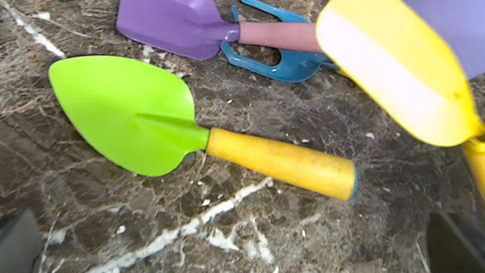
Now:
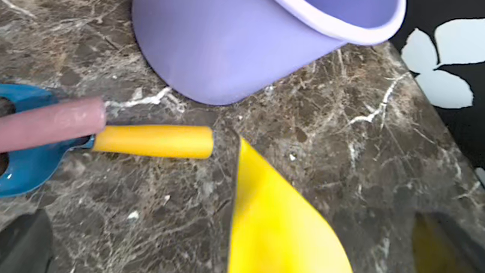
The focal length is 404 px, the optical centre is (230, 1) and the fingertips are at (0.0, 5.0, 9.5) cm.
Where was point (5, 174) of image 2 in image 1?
[278, 65]
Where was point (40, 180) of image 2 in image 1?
[303, 77]
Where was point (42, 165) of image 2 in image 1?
[302, 69]
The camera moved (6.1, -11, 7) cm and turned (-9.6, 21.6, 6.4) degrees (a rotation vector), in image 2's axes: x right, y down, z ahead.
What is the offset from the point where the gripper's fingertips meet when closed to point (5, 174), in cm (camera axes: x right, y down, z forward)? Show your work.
Same point in image 1: (278, 65)
Lens distortion: small
Corrected for the turn = (278, 65) rotated by (9.6, -21.6, -6.4) degrees = (127, 0)
Disparity in y = 0 − 174 = -174 px
Pixels from centre = 0 − 1 = -1 px
Depth = (focal length × move down − pixels from centre × move ahead) ÷ disparity = (404 × (-11) − (-1) × 7) ÷ (-174) = (-4444 − (-7)) ÷ (-174) = -4437 ÷ (-174) = 25.5 cm
Right of the camera ≈ -14.2 cm
Down from the camera ≈ 10.2 cm
Offset = (right, down, depth) − fingertips = (-14.2, 10.2, 25.5) − (0.0, 5.0, 9.5) = (-14.2, 5.2, 16.0) cm
Would the fingertips close on that exact spot? no
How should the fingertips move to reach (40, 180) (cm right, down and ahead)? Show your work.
Same point in image 1: (303, 77)
Lens distortion: small
Corrected for the turn = (303, 77) rotated by (9.6, -21.6, -6.4) degrees = (153, 8)
Disparity in y = 8 − 180 = -172 px
Pixels from centre = 8 − 1 = 7 px
Depth = (focal length × move down − pixels from centre × move ahead) ÷ disparity = (404 × (-11) − 7 × 7) ÷ (-172) = (-4444 − 49) ÷ (-172) = -4493 ÷ (-172) = 26.1 cm
Right of the camera ≈ -12.3 cm
Down from the camera ≈ 10.9 cm
Offset = (right, down, depth) − fingertips = (-12.3, 10.9, 26.1) − (0.0, 5.0, 9.5) = (-12.3, 5.9, 16.6) cm
Would the fingertips close on that exact spot? no
